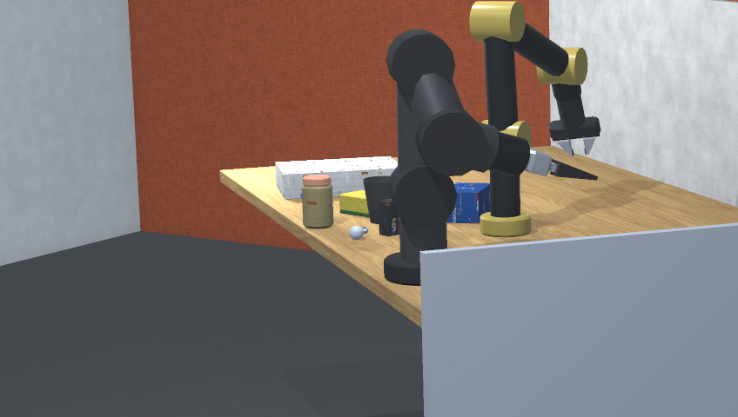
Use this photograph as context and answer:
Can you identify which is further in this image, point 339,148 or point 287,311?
point 339,148

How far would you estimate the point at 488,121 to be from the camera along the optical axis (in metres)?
3.279

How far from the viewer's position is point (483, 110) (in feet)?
20.547

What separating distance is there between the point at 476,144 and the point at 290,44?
13.134 ft

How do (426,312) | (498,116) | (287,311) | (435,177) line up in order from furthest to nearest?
(287,311) → (498,116) → (435,177) → (426,312)

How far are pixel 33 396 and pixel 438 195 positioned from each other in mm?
2366

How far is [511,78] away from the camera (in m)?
3.243

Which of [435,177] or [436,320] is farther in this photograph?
[435,177]

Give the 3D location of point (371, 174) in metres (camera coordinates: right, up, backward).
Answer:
(0.005, 0.075, -3.786)

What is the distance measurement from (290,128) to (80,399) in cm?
215.3

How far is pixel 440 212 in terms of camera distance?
288.6 cm

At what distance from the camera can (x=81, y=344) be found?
5487mm

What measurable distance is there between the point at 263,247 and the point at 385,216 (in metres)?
3.641

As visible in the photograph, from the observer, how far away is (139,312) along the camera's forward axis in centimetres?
589.4

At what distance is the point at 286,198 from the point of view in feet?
12.360

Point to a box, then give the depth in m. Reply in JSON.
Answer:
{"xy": [470, 202], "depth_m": 3.423}

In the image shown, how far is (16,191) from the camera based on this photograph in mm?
6765

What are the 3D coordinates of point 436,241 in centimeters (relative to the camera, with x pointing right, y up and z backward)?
(11.3, -5.6, -291.7)
